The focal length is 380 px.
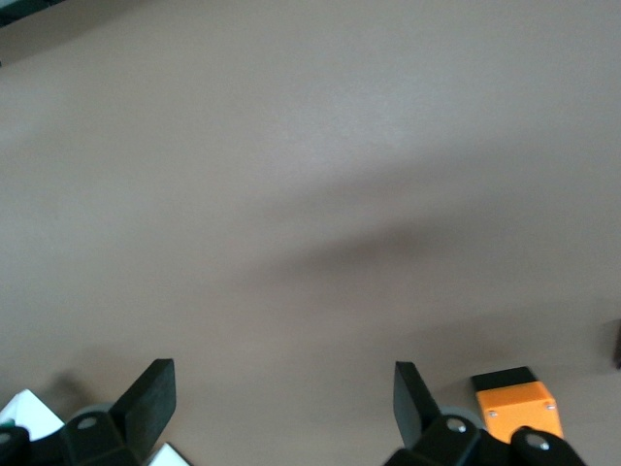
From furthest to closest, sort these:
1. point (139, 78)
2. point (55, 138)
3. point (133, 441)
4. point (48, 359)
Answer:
point (48, 359), point (55, 138), point (139, 78), point (133, 441)

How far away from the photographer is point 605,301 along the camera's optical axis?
42.9 centimetres

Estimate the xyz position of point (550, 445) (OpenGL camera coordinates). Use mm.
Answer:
(60, -53, -94)

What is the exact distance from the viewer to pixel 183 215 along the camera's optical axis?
1.574ft

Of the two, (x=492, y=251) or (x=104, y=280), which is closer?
(x=492, y=251)

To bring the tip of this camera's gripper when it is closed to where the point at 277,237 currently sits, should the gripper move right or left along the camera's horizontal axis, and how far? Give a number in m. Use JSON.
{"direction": "left", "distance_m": 0.034}

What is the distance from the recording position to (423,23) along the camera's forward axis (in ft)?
1.28

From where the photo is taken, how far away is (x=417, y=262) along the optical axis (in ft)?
1.48

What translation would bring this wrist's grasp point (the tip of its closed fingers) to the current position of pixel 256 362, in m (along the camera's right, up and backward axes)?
(-0.067, -0.116, -0.350)

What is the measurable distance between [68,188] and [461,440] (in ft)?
1.81

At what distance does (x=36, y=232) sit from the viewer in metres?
0.52

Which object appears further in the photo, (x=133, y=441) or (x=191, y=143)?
(x=191, y=143)

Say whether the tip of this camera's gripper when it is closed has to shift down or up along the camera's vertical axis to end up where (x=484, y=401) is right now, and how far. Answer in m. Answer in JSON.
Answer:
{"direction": "down", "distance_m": 0.132}

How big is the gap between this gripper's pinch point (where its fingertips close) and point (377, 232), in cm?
30.5

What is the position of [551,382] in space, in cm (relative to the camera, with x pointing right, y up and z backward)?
(29.6, -18.4, -46.1)

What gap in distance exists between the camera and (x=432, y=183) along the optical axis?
0.43 meters

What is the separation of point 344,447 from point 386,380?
124 mm

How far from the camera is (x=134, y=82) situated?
1.473ft

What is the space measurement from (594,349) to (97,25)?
705 mm

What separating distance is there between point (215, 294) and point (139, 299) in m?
0.11

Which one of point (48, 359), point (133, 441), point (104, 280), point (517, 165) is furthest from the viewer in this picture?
point (48, 359)

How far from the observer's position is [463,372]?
47.4 centimetres

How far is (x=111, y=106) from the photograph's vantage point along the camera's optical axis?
46.0cm

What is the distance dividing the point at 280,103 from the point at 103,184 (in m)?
0.26

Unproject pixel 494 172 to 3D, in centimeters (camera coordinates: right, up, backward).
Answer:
(20.1, 6.9, -41.5)

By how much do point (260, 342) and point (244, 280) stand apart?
0.294 ft
